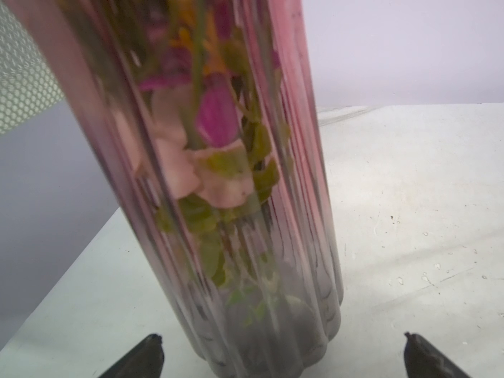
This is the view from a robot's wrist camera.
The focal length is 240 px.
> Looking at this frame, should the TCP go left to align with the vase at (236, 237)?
yep
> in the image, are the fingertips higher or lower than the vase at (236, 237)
lower
